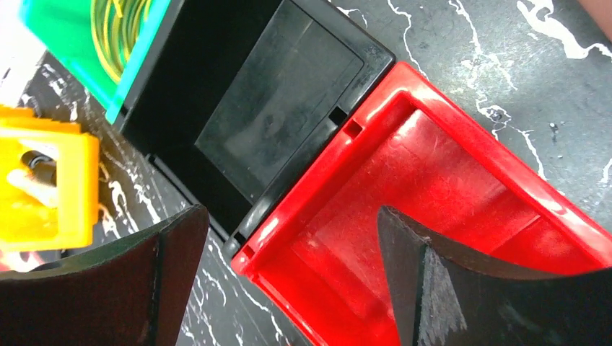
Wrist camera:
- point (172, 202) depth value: 305 mm.
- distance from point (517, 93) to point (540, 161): 42 mm.
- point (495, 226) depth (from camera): 193 mm.
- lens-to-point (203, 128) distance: 268 mm.
